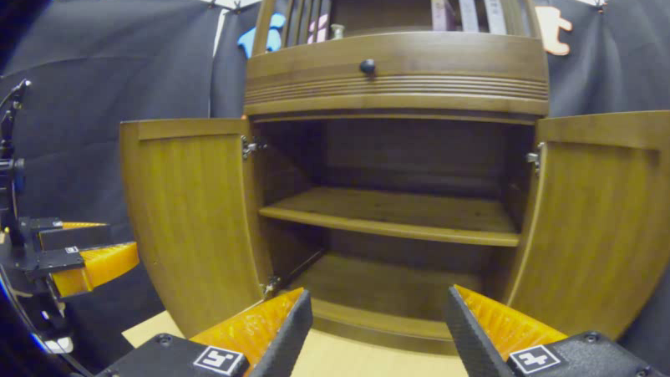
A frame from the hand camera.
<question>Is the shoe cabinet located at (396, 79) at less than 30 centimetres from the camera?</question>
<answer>No.</answer>
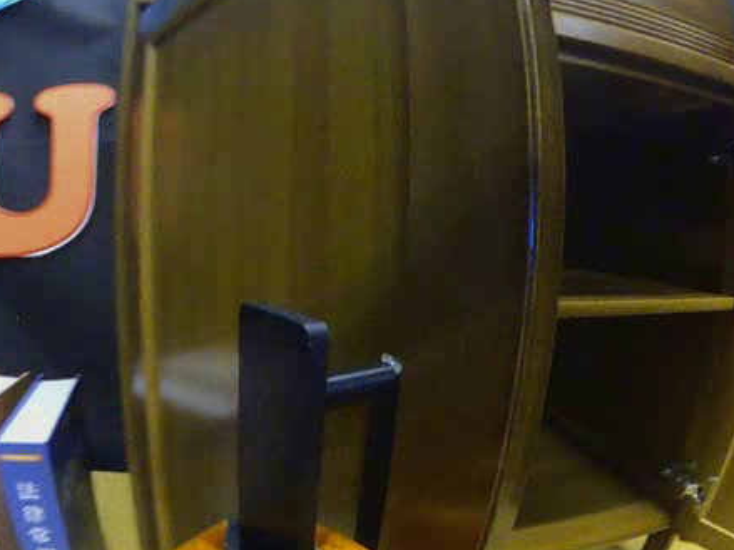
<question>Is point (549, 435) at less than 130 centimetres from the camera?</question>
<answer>Yes.</answer>
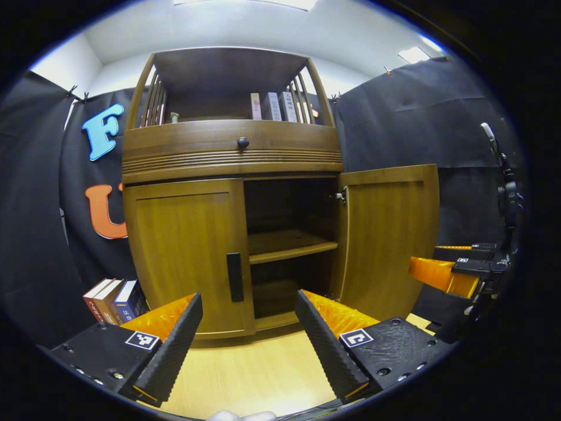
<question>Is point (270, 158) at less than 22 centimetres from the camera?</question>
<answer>No.</answer>
